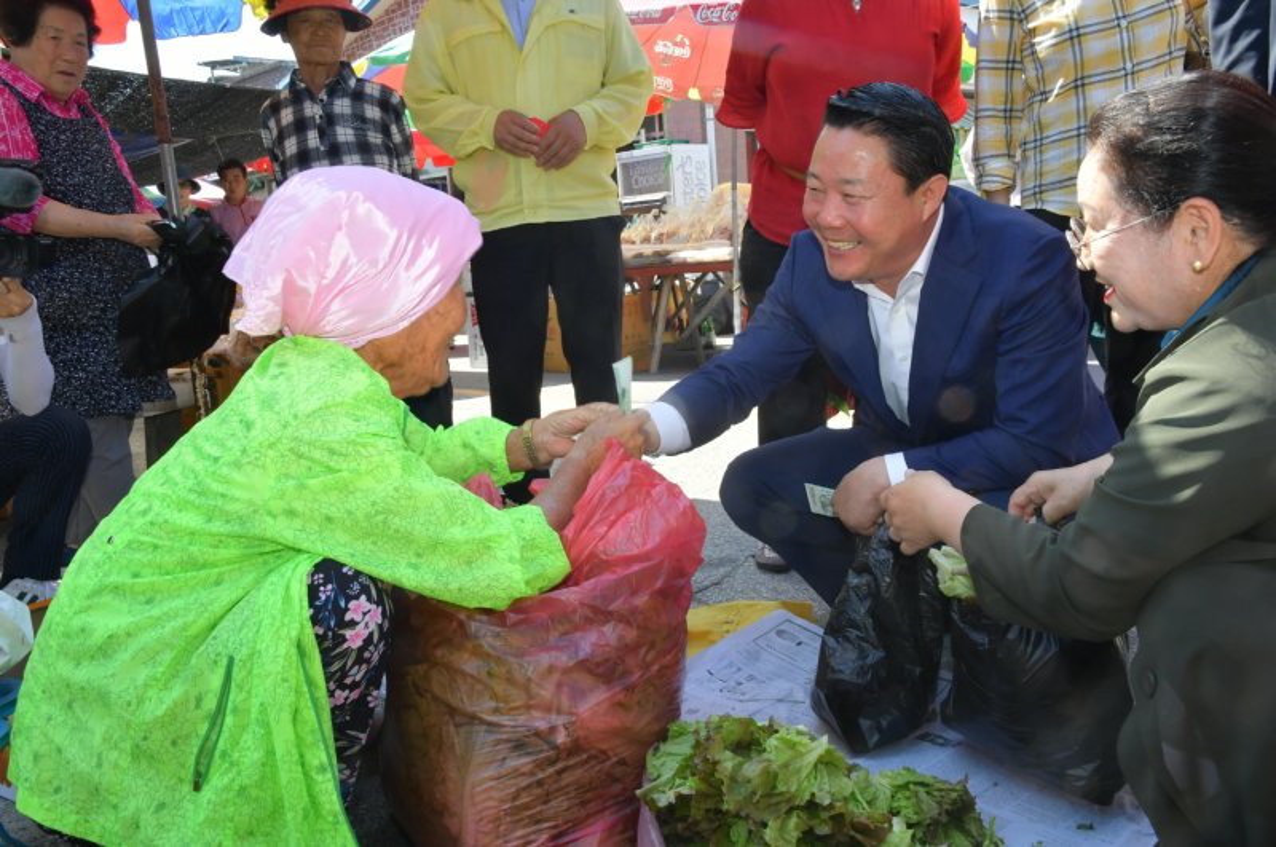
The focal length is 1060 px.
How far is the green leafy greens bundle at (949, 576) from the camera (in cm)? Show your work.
Edge pixels: (943, 545), (961, 600)
Physical size ≈ 11.3 cm
Size in the image = √((961 − 943)² + (600 − 545)²) = 58 px
Depth = focal length × physical size / size in the image = 1060 × 11.3 / 58 = 206.5 cm
